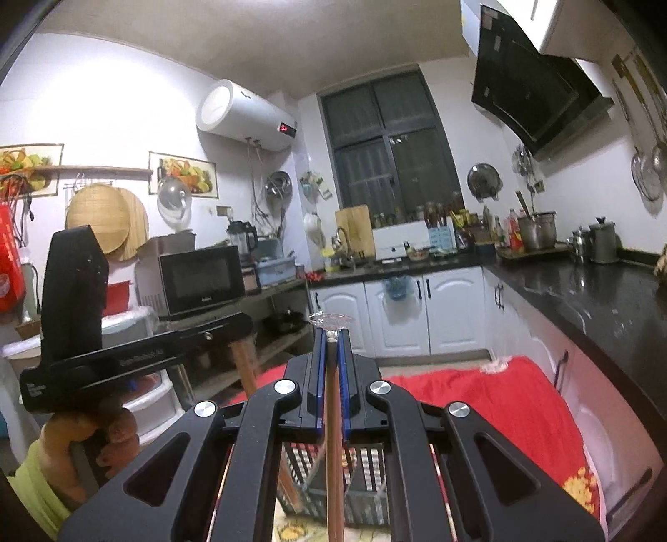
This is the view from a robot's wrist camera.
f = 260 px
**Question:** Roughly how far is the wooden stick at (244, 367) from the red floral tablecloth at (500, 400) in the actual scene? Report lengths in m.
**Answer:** about 0.501 meters

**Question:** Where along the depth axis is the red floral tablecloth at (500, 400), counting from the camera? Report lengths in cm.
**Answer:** about 39.2 centimeters

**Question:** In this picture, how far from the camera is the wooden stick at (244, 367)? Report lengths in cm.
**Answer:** about 18.3 centimeters

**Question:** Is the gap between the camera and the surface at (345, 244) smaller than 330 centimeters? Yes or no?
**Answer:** yes

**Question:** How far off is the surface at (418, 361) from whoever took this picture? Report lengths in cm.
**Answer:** about 169.6 centimeters

